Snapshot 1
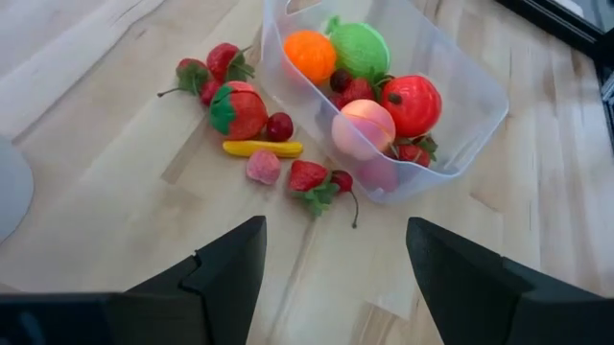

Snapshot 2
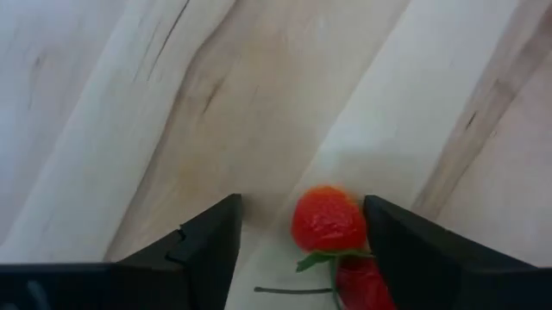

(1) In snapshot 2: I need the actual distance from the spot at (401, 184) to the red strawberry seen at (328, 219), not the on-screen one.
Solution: Taking depth into account, the spot at (401, 184) and the red strawberry seen at (328, 219) are 3.7 centimeters apart.
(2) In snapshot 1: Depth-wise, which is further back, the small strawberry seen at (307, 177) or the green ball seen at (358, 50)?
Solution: Checking the small strawberry seen at (307, 177) against the green ball seen at (358, 50), the farther from the camera turns out to be the green ball.
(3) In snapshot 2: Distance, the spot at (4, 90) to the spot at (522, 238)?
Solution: Between the spot at (4, 90) and the spot at (522, 238), the distance is 21.1 centimeters.
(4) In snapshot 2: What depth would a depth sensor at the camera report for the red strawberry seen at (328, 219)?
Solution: The distance from the camera to the red strawberry seen at (328, 219) comes out to 9.4 centimeters.
